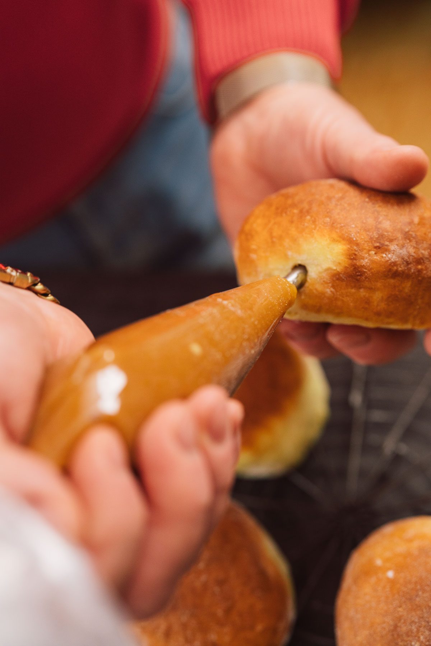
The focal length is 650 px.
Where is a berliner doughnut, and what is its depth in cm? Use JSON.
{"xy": [280, 410], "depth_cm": 35.4}
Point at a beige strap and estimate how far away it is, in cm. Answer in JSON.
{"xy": [265, 77], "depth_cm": 34.7}
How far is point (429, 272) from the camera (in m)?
0.229
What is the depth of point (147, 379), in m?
0.165
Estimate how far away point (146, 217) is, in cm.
44.8
